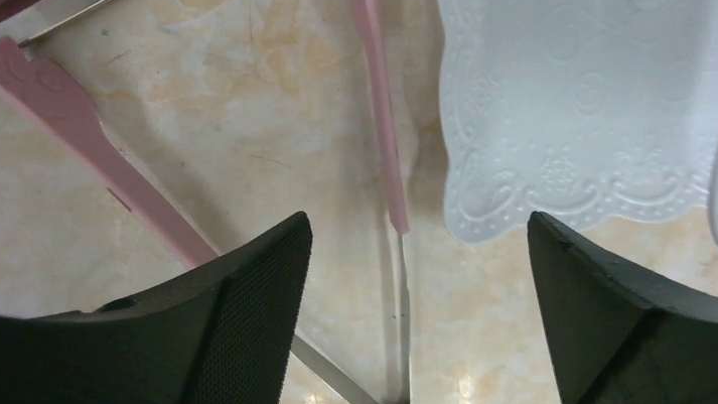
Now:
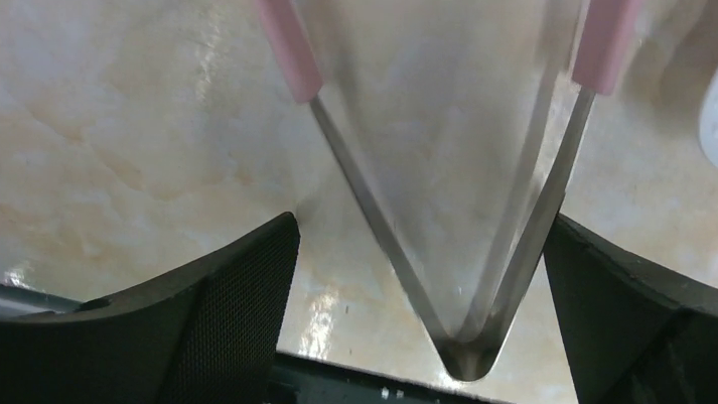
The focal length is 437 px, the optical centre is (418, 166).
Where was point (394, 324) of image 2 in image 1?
out of view
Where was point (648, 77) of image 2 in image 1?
[422, 196]
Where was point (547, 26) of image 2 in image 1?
[348, 191]
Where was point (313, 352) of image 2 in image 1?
out of view
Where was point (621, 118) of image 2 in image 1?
[418, 225]
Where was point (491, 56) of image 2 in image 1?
[321, 220]
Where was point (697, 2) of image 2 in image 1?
[431, 147]
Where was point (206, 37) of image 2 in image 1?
[129, 274]
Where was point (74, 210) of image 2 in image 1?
out of view
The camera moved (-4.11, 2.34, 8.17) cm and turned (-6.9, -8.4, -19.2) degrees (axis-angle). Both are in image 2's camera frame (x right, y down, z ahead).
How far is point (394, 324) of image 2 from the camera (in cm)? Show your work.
Match in image 1: out of view, so can't triangulate
Estimated depth: about 17.0 cm
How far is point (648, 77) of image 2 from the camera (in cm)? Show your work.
Match in image 1: (422, 196)
Lens distortion: small
With the camera's turn undone = (422, 196) rotated by (6.9, 8.4, 19.2) degrees = (484, 155)
Shift in x = 484 - 648 = -164 px
Pixels from centre = 484 - 418 = 66 px
Depth = (focal length * move right - pixels from centre * move ahead) / shift = (437 * (-4.11) - 66 * 8.17) / (-164) = (-1796.07 - 539.22) / (-164) = -2335.29 / (-164) = 14.2 cm
